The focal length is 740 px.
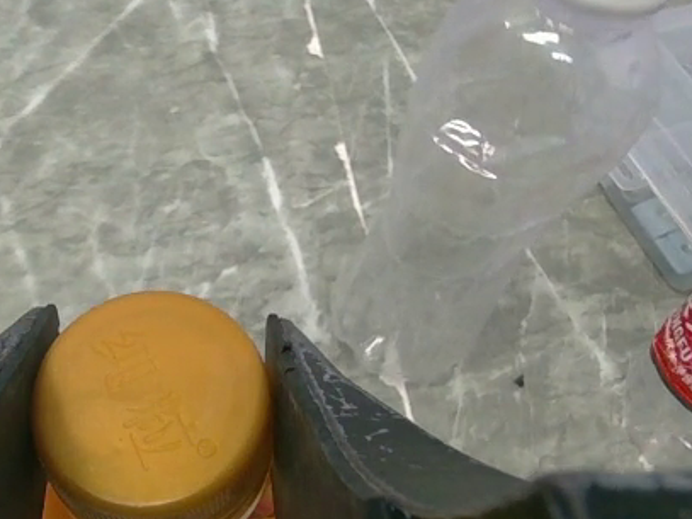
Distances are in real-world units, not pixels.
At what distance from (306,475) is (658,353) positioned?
24.0 centimetres

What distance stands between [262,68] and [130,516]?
0.332 m

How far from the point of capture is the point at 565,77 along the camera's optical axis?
7.51 inches

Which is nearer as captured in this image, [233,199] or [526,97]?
[526,97]

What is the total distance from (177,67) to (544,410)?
0.250 meters

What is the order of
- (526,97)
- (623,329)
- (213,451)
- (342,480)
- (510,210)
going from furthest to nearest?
1. (623,329)
2. (510,210)
3. (526,97)
4. (213,451)
5. (342,480)

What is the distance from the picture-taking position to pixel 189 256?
336 millimetres

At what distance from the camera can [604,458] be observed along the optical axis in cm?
32.8

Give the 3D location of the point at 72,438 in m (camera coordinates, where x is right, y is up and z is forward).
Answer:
(-0.041, -0.027, 0.106)

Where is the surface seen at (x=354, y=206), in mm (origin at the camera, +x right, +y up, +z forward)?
(2, 26, 367)

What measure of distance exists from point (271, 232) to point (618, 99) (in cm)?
18.6

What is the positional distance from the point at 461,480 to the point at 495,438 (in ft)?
0.841

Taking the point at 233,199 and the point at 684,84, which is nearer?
the point at 233,199

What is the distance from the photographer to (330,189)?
1.215 feet

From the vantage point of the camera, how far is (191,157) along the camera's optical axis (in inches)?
14.37

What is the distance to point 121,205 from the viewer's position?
0.343m

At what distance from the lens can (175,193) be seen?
0.352m

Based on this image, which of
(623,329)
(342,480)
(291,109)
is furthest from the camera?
(291,109)

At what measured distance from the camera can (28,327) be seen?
12.1cm

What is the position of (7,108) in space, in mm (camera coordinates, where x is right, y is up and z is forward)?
(-178, 80, 360)

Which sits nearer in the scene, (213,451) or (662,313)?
(213,451)

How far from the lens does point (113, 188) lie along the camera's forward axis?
347 mm
